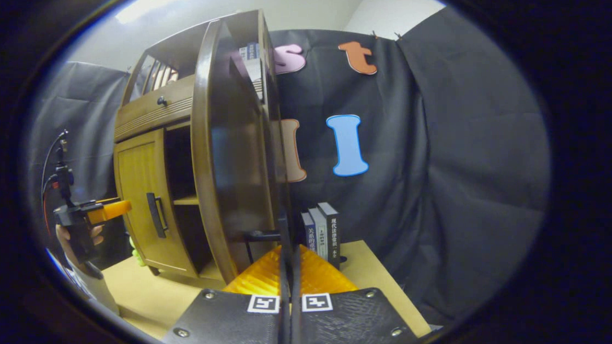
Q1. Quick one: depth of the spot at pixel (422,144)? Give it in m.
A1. I'd say 0.735 metres.

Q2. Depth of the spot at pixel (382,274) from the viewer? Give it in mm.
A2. I'd estimate 473 millimetres.

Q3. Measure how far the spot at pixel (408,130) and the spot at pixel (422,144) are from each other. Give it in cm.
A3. The distance is about 10.9 centimetres.

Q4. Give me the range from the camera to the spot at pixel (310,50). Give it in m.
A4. 0.749 metres, roughly.

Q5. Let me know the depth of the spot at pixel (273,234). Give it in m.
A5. About 0.115 metres from the camera.

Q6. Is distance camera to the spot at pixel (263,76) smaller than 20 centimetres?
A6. no

